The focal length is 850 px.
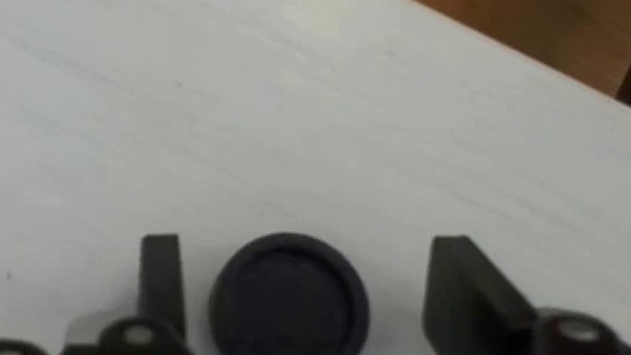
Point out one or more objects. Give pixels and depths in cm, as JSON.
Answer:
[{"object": "chip", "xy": [290, 312], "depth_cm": 17.1}]

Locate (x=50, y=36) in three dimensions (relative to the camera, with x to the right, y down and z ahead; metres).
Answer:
(-0.059, -0.032, 0.183)

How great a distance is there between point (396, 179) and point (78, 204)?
6.9 cm

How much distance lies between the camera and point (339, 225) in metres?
0.185

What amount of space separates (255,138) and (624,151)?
84 millimetres

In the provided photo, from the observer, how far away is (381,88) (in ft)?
0.654

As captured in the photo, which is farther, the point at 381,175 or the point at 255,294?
the point at 381,175

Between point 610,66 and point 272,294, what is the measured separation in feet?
3.306

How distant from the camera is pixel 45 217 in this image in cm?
16.9

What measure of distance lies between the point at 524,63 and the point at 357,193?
5.4 centimetres

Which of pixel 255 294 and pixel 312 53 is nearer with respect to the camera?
pixel 255 294

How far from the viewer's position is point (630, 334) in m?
0.194

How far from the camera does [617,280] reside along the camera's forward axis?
197mm

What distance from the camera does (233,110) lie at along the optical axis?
0.188 metres

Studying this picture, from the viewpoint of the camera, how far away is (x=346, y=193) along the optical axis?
188 mm

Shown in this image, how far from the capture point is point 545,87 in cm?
21.0

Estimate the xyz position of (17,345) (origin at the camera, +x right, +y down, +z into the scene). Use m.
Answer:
(-0.041, 0.023, 0.112)
